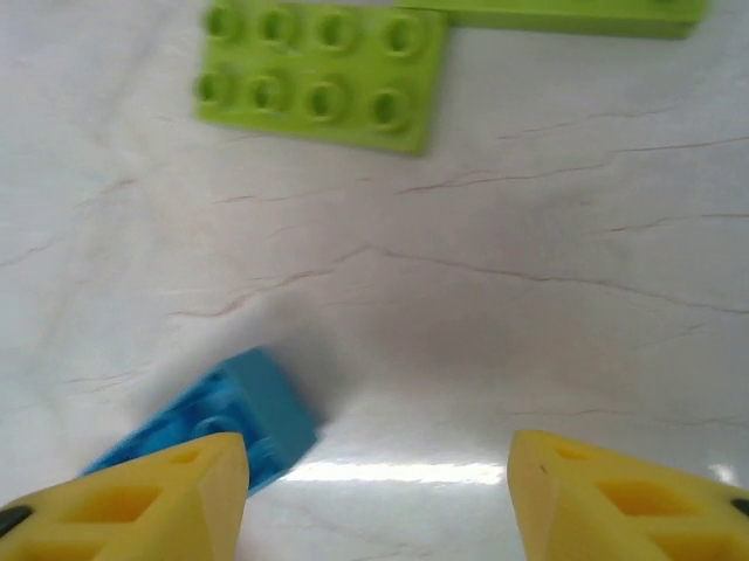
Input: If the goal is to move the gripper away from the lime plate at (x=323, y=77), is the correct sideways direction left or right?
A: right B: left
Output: A
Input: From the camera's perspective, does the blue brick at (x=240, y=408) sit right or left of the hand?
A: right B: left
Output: B
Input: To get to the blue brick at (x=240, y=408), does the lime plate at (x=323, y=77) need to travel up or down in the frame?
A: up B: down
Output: B
